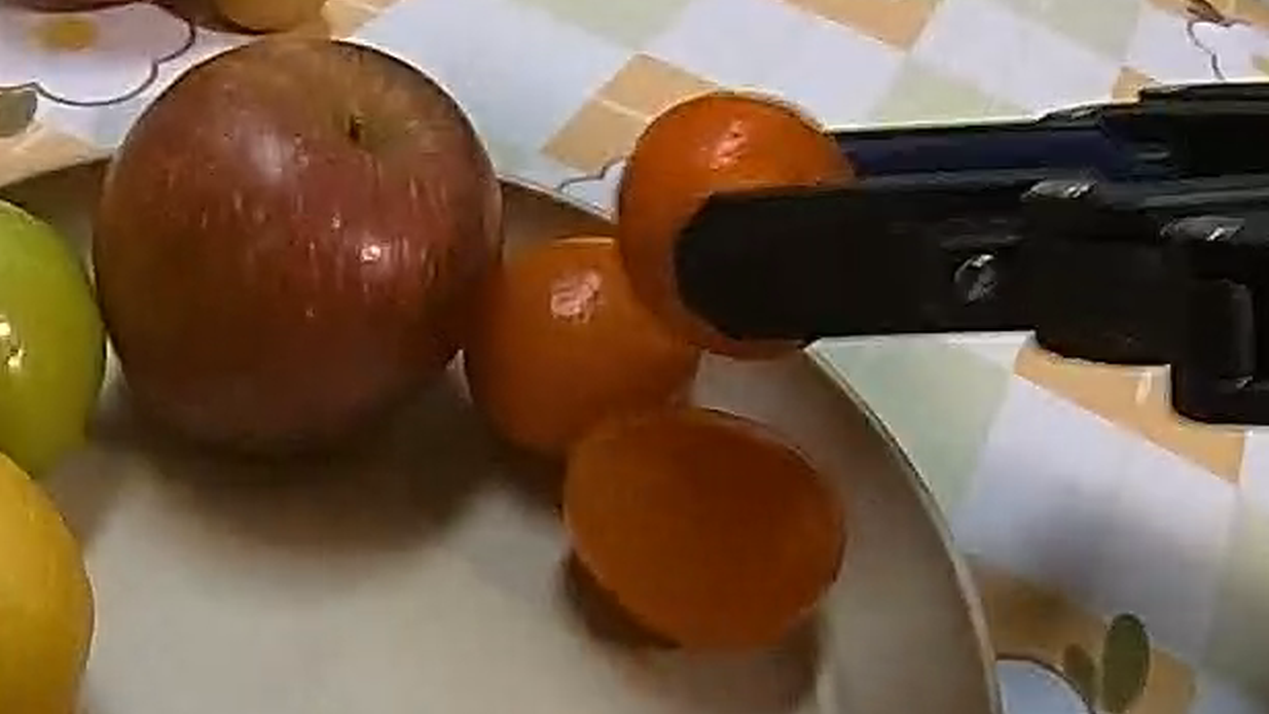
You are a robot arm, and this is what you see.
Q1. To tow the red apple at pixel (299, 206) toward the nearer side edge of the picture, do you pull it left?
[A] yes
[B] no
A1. [A] yes

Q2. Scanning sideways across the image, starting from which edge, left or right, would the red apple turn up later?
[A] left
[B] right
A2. [B] right

